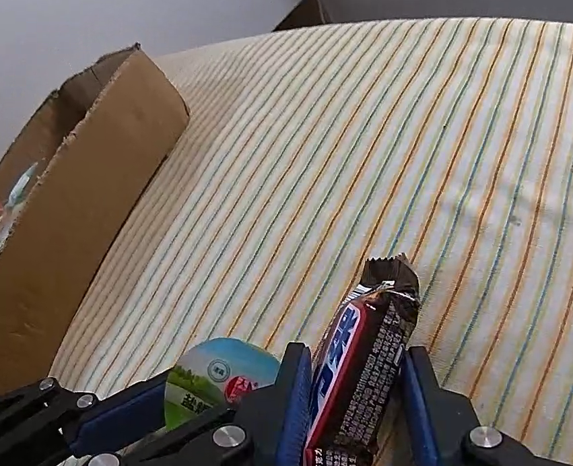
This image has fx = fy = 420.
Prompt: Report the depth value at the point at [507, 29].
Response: About 170 mm

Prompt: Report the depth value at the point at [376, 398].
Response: About 97 mm

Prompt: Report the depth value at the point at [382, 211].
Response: About 147 mm

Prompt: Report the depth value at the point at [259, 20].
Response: About 591 mm

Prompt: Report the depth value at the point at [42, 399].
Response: About 131 mm

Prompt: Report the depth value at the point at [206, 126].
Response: About 245 mm

